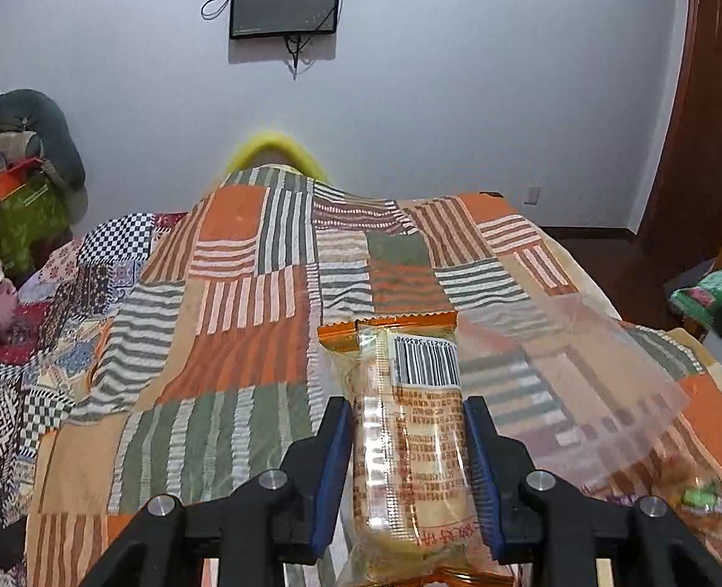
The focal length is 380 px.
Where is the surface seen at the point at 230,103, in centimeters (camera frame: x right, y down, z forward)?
(-53.1, -74.2, 131.5)

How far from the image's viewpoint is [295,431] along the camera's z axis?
0.31 metres

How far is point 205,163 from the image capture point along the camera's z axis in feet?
4.69

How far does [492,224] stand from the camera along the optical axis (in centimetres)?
71.5

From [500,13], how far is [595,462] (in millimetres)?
1720

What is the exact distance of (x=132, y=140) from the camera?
50.69 inches

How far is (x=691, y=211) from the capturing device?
1451 mm

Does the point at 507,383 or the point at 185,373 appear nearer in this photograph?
the point at 507,383

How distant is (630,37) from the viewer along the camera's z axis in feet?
4.20

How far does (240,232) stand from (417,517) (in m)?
0.66

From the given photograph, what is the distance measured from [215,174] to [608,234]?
2.22 m

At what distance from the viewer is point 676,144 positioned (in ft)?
4.87

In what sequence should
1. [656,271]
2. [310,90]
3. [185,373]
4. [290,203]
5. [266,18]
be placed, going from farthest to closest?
1. [656,271]
2. [310,90]
3. [266,18]
4. [290,203]
5. [185,373]

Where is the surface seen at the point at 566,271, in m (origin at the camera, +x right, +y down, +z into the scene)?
(0.356, -0.041, 0.598)

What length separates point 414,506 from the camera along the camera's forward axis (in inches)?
3.43

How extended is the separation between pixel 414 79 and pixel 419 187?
1.628 feet

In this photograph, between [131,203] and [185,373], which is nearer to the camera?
[185,373]

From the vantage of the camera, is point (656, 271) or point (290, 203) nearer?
point (290, 203)

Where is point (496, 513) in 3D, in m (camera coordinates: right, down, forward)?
(0.027, 0.045, 0.066)

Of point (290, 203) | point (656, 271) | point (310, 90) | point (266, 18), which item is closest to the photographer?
point (290, 203)

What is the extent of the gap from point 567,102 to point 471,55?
0.57 m

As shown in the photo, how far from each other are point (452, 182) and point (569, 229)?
2.741 ft

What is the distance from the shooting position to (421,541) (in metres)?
0.08
